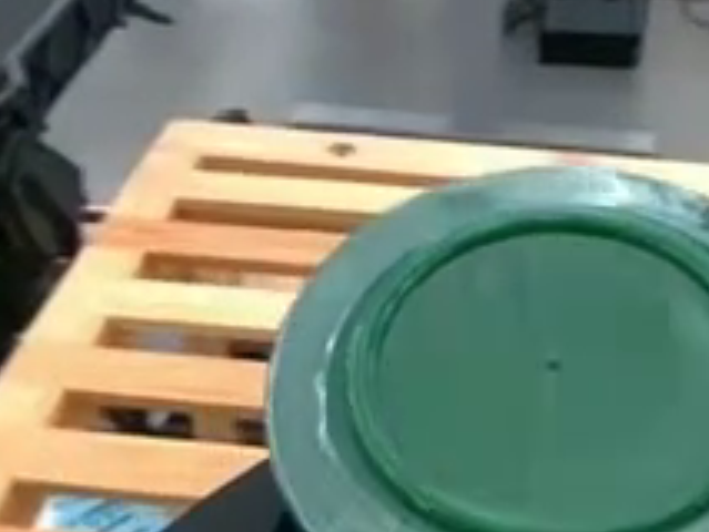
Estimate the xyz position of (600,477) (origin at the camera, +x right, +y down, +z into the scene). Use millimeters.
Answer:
(17, 15, 73)

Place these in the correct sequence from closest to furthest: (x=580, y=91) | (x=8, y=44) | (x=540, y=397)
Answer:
(x=540, y=397) < (x=8, y=44) < (x=580, y=91)

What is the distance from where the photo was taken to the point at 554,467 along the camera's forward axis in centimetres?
7.4

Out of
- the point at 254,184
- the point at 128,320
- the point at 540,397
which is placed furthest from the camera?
the point at 254,184

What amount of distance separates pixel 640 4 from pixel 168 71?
107.2cm

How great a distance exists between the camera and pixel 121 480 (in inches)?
8.52

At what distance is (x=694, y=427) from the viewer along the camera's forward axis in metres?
0.074

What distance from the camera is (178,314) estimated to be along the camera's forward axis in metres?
0.260

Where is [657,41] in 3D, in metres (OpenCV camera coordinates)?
(0.762, -0.561, 2.661)

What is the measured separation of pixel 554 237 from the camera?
0.086 meters

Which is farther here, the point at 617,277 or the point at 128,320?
the point at 128,320

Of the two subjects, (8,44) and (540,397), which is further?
(8,44)

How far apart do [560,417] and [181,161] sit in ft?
0.839

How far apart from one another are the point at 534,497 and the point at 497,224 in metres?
0.024

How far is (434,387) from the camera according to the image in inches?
3.12

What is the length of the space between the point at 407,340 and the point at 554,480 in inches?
0.63

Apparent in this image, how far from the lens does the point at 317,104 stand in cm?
229.7

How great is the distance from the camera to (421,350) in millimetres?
82

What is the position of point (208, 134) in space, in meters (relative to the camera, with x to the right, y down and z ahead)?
(-0.043, -0.039, 0.332)

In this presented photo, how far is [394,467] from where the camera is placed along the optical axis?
0.075 metres

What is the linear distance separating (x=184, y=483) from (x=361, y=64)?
2.282m

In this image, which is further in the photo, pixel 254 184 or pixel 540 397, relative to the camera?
pixel 254 184

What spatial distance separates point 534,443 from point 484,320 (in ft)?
0.037
